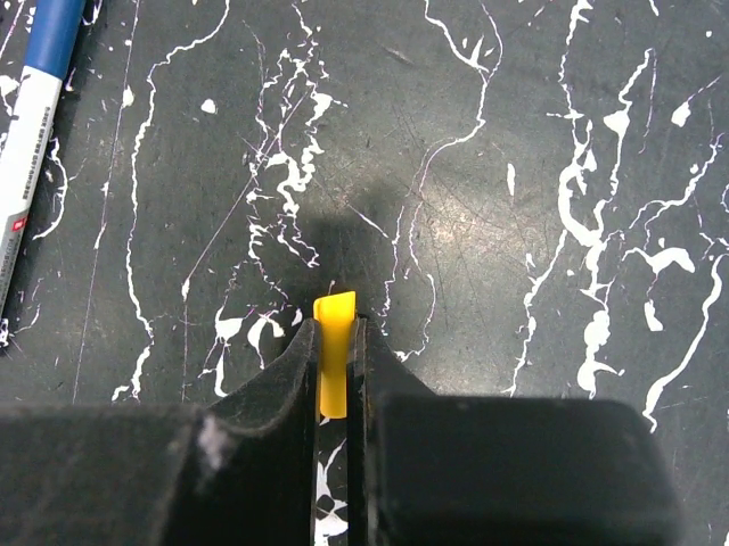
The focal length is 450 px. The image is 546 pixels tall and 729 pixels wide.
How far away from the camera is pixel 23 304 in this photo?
15.3 centimetres

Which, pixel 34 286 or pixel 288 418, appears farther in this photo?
pixel 34 286

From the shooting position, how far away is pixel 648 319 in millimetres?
153

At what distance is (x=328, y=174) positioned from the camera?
0.486ft

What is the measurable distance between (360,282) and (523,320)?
5.7 cm

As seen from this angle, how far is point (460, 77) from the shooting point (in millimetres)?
144

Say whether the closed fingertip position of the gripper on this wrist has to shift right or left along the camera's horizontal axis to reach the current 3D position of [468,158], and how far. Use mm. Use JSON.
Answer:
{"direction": "right", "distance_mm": 42}

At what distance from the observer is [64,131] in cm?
14.6

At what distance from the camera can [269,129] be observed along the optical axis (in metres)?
0.146

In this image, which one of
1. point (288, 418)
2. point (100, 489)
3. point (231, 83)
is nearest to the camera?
point (100, 489)

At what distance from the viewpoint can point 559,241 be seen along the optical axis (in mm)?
150

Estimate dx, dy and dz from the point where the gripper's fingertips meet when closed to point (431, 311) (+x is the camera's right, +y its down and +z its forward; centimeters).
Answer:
(3.1, -0.5, 0.4)

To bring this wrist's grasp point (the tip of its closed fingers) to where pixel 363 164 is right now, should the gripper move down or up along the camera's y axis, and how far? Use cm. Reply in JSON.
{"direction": "up", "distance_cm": 5.4}

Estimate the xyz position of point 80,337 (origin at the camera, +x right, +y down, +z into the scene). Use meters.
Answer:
(-0.099, 0.021, 0.154)

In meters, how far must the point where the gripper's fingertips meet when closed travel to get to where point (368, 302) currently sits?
0.013

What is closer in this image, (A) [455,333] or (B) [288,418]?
(B) [288,418]

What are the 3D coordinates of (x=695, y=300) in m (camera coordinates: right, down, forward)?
(0.114, 0.008, 0.153)

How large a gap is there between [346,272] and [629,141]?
4.06 inches

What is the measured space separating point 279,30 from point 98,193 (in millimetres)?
81

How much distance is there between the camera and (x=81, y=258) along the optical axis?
0.496 ft

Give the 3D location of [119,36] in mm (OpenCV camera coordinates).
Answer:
(-80, -78, 143)

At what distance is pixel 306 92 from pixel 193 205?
53 mm

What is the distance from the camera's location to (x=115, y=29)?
143 millimetres

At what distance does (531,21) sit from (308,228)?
0.098 metres

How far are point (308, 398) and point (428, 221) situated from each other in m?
0.086

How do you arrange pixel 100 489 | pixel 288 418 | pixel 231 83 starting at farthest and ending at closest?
pixel 231 83, pixel 288 418, pixel 100 489
